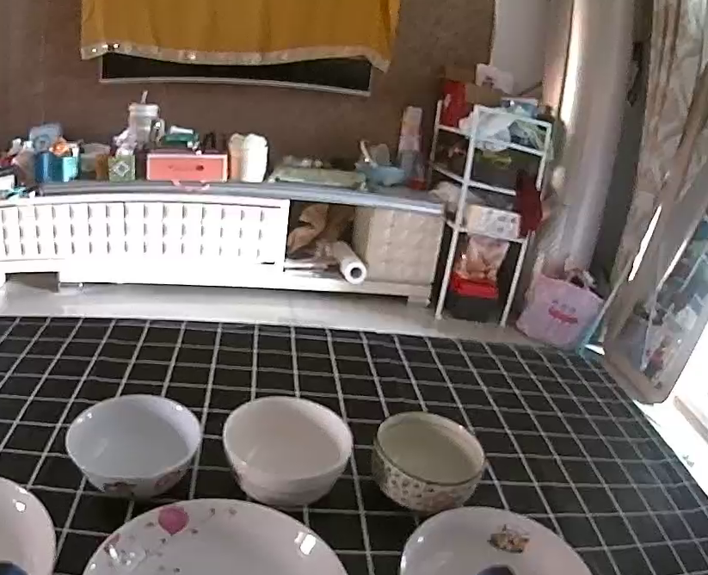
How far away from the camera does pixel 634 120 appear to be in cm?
161.2

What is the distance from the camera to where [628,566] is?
35.0 cm

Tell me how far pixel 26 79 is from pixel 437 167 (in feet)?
4.608

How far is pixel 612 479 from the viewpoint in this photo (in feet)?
1.513

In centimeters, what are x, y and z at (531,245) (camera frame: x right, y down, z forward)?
(59.9, -16.3, 172.3)

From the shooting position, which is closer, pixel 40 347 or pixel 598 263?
pixel 40 347

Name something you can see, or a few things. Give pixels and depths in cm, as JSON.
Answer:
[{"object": "speckled bowl", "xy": [429, 461], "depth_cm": 38.9}, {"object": "bench", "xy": [419, 384], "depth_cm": 55.8}, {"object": "smaller patterned plate", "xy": [457, 563], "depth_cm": 32.2}, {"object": "white bowl", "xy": [287, 450], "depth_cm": 37.9}, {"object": "floral bowl", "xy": [132, 446], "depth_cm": 35.6}]

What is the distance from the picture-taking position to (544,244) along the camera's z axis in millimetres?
1717

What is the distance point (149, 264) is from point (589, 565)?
1458 mm

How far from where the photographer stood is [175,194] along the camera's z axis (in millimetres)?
1446

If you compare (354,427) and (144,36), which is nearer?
(354,427)

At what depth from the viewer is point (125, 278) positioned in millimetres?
1526

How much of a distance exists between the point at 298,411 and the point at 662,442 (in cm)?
45.4

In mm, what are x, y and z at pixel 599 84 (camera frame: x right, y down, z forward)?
(819, -702, 1522)

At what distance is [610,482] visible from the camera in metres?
0.455

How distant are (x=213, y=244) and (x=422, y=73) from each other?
930 millimetres

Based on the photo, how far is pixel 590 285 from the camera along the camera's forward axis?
1.666m

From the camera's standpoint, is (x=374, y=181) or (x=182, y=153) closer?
(x=182, y=153)
